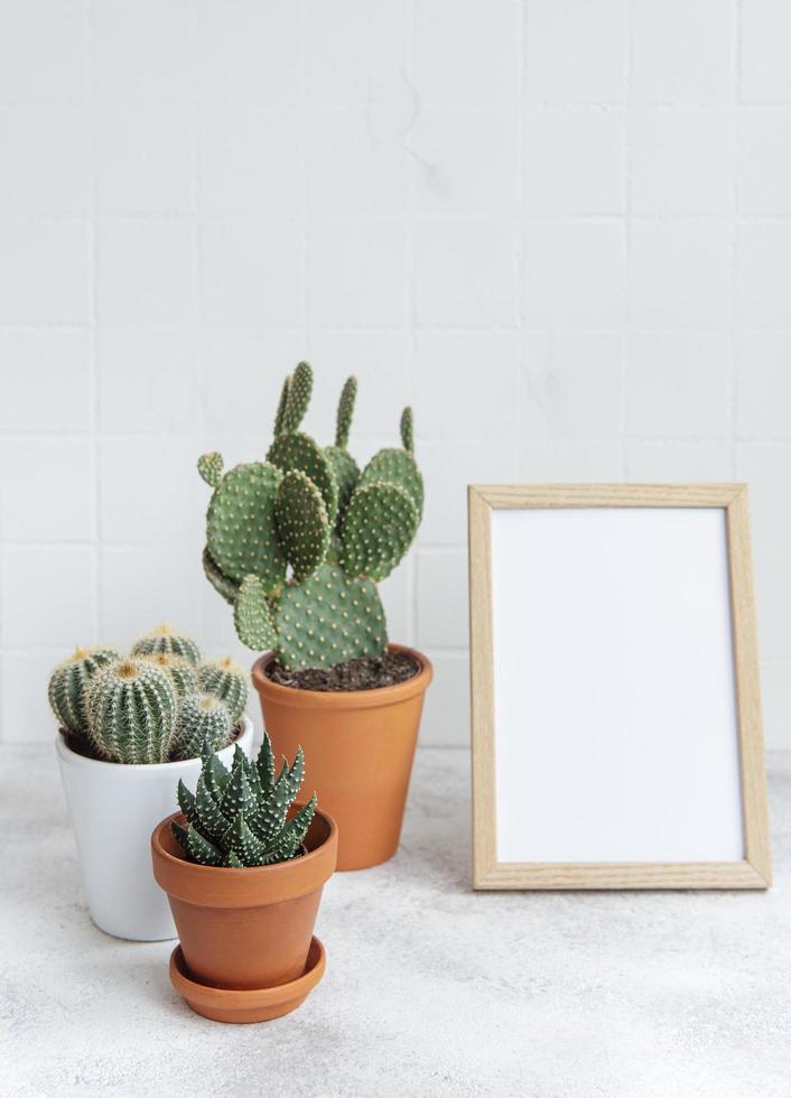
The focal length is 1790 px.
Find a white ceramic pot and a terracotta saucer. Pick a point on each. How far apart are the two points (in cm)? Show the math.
White ceramic pot: at (127, 834), depth ≈ 95.8 cm
Terracotta saucer: at (248, 999), depth ≈ 88.7 cm
Gap across the image ≈ 10.0 cm
Depth gap = 95.8 − 88.7 = 7.1 cm
Total distance = √(gap across the image² + depth gap²) = √(10.0² + 7.1²) = 12.3 cm
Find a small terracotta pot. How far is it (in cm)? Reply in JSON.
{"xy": [351, 752], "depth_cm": 104.6}
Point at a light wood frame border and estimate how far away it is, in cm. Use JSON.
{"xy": [744, 696], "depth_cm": 103.7}
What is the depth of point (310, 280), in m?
1.216
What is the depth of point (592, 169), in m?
1.201
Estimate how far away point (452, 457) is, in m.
1.231
